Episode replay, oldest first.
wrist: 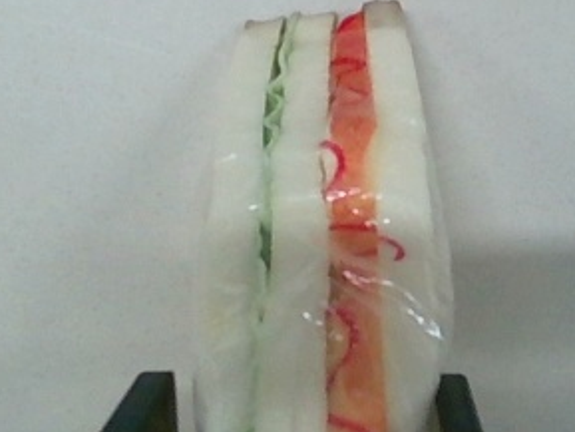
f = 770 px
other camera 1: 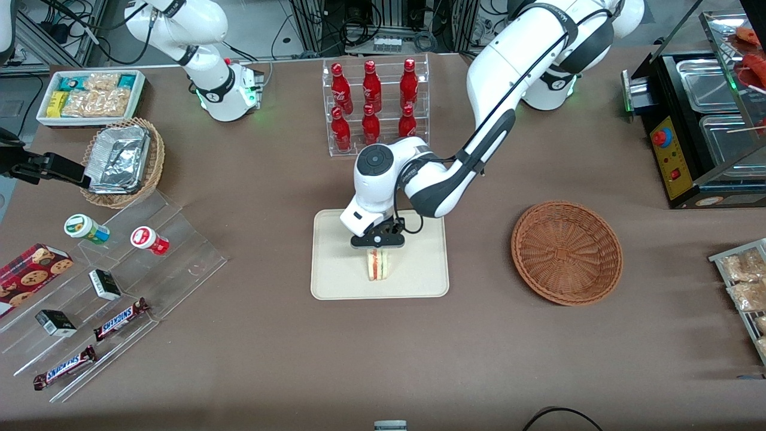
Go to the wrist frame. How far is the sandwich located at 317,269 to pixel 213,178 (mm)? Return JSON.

{"result_mm": 36}

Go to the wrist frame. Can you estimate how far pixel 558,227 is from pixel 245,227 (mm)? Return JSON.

{"result_mm": 115}

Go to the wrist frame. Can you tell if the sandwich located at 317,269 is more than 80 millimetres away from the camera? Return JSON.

{"result": true}

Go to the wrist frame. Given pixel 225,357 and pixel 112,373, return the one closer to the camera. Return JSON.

{"result": "pixel 225,357"}

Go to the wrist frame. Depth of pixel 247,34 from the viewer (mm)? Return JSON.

{"result_mm": 218}

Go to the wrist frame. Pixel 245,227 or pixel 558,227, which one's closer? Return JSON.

{"result": "pixel 245,227"}

